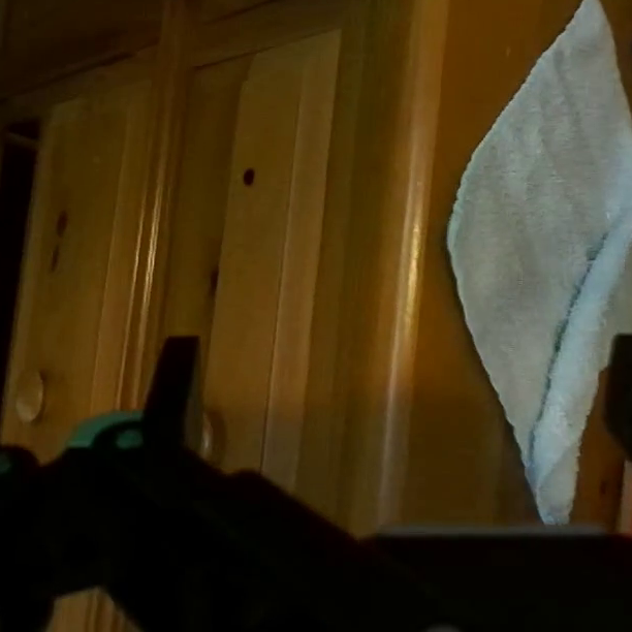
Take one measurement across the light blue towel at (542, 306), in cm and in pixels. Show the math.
Actual size ≈ 25.1 cm
Edges: (528, 488), (566, 26)
Size in the image = √((566 − 528)² + (488 − 26)²) = 464 px
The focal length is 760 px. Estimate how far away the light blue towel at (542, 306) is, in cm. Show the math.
Distance from the camera = focal length × actual size / size in the image = 760 × 25.1 / 464 = 41.1 cm
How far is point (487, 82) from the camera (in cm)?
37.2
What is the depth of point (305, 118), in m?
0.472
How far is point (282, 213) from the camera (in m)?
0.474
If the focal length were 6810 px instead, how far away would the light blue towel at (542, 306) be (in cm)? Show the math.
Distance from the camera = focal length × actual size / size in the image = 6810 × 25.1 / 464 = 368.4 cm
